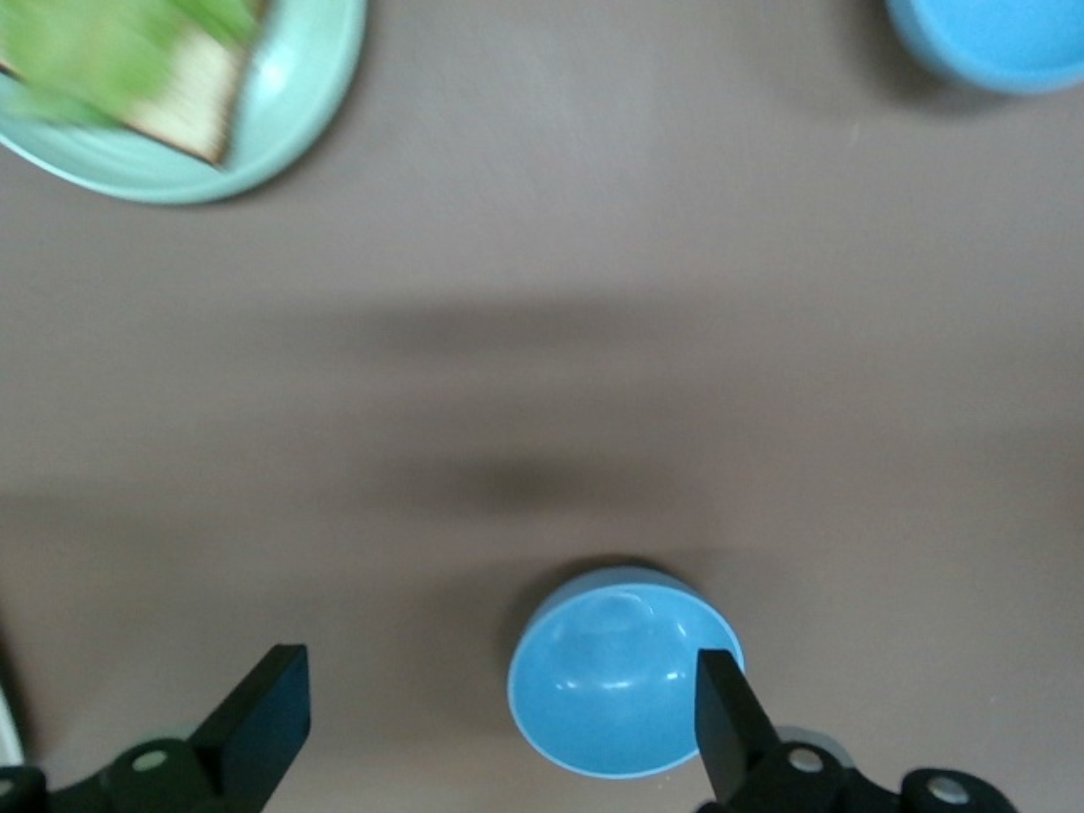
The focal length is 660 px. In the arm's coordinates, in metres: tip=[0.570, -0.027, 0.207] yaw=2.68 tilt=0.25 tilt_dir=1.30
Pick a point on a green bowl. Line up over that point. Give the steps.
Green bowl: pixel (307, 51)
Spot straight below the gripper: (508, 397)
Error right in the picture ≈ -0.089 m
Error up in the picture ≈ 0.176 m
Picture right, in the arm's axes = (cos(yaw), sin(yaw)) = (cos(2.68), sin(2.68)) = (-0.895, 0.445)
Picture up, in the arm's axes = (-sin(yaw), cos(yaw)) = (-0.445, -0.895)
Move = error right * picture right + error up * picture up = -0.089 * (-0.895, 0.445) + 0.176 * (-0.445, -0.895) = (0.001, -0.197) m
New position = tip + move = (0.570, -0.027) + (0.001, -0.197) = (0.571, -0.224) m
Length of the move = sqrt(0.001^2 + (-0.197)^2) = 0.197 m
Lined up already (within 0.02 m)? 0.197 >= 0.02, so no
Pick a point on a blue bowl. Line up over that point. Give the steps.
Blue bowl: pixel (603, 661)
Spot straight below the gripper: (508, 397)
Error right in the picture ≈ 0.054 m
Error up in the picture ≈ -0.171 m
Picture right, in the arm's axes = (cos(yaw), sin(yaw)) = (cos(2.68), sin(2.68)) = (-0.895, 0.445)
Picture up, in the arm's axes = (-sin(yaw), cos(yaw)) = (-0.445, -0.895)
Move = error right * picture right + error up * picture up = 0.054 * (-0.895, 0.445) + (-0.171) * (-0.445, -0.895) = (0.028, 0.177) m
New position = tip + move = (0.570, -0.027) + (0.028, 0.177) = (0.598, 0.150) m
Length of the move = sqrt(0.028^2 + 0.177^2) = 0.179 m
Lined up already (within 0.02 m)? 0.179 >= 0.02, so no
